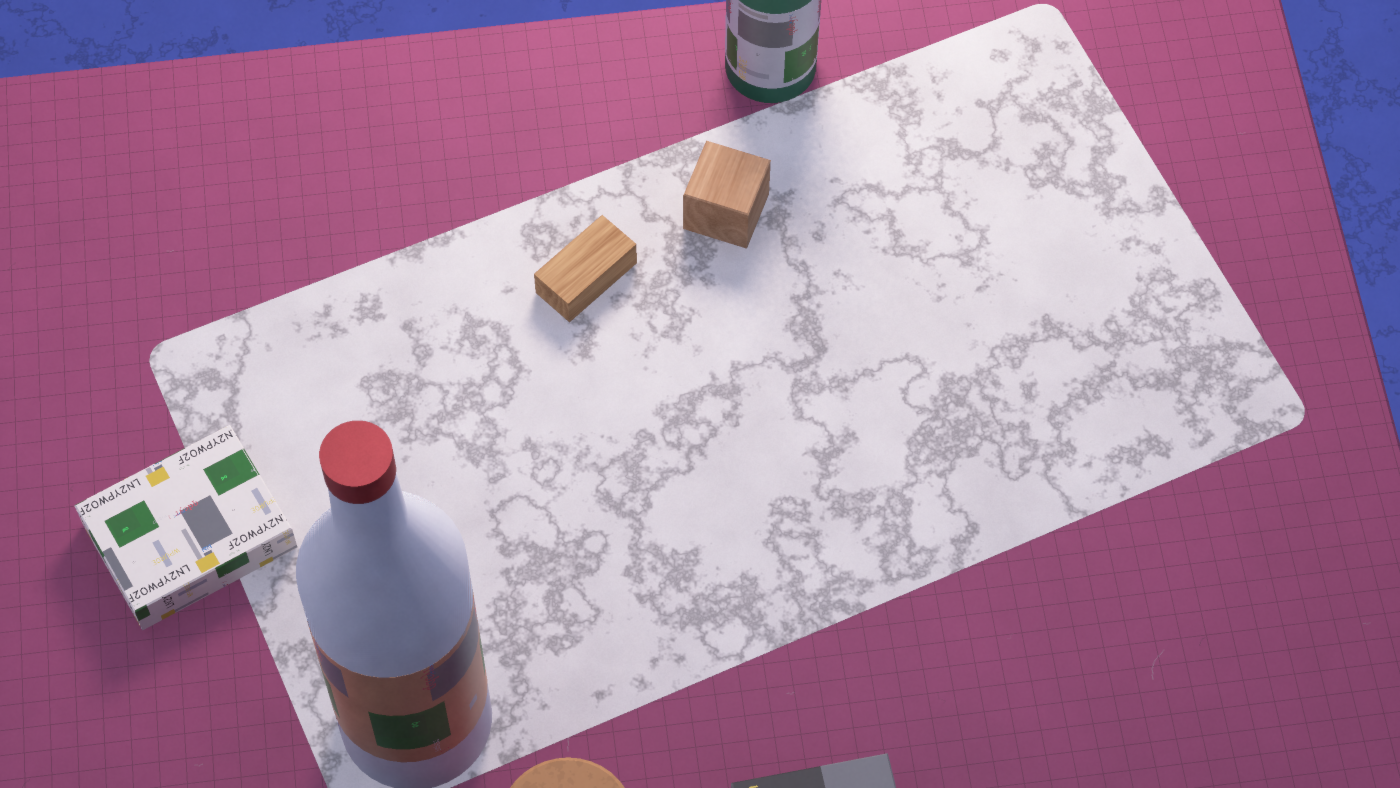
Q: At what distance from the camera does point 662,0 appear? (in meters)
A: 2.46 m
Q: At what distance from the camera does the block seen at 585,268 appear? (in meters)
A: 1.55 m
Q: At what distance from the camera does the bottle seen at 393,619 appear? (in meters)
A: 1.26 m
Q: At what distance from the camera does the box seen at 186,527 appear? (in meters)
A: 1.47 m
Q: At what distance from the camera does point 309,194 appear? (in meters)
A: 1.59 m
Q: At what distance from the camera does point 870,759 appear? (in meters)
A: 1.41 m
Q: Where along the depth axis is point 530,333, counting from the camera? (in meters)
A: 1.55 m
